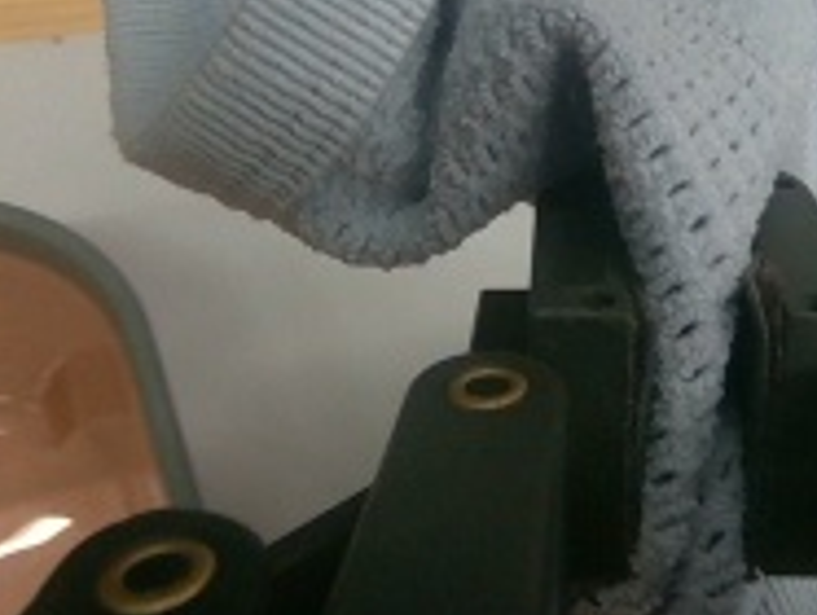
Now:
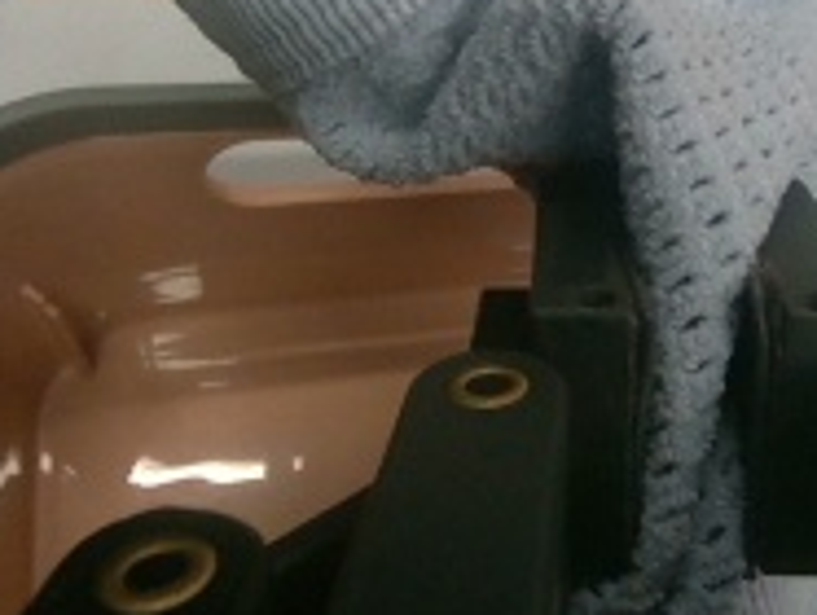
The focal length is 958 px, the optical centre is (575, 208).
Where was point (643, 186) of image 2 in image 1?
moved
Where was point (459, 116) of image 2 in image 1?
moved
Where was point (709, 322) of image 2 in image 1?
moved
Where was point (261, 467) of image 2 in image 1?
out of view
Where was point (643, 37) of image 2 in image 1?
moved
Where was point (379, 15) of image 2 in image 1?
moved
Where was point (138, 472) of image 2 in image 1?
out of view
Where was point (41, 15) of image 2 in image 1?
out of view
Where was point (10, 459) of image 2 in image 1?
out of view
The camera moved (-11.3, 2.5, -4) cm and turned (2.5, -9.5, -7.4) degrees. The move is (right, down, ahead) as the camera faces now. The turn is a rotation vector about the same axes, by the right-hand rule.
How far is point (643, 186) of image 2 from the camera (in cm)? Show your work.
In image 1: it moved, so can't triangulate
Depth by eye ≈ 8.8 cm
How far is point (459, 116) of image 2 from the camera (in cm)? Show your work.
In image 1: it moved, so can't triangulate
Depth by eye ≈ 9.9 cm
